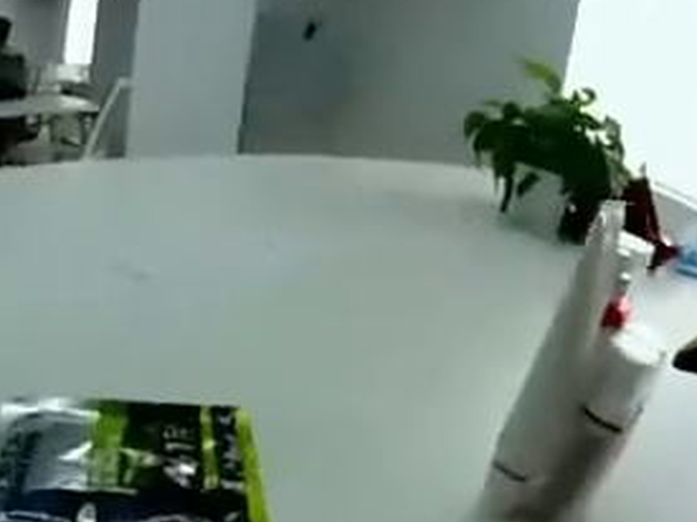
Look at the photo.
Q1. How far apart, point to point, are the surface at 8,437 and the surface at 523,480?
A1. 299 millimeters.

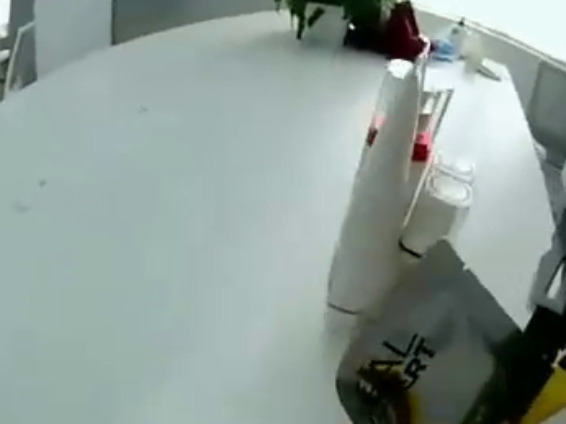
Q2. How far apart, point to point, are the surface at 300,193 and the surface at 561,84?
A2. 1586 millimeters.

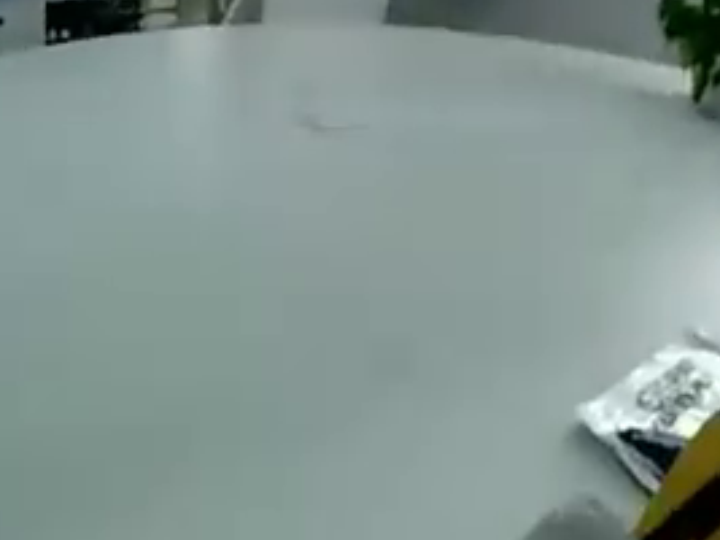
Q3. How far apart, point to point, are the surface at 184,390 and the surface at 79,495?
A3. 56 millimeters.

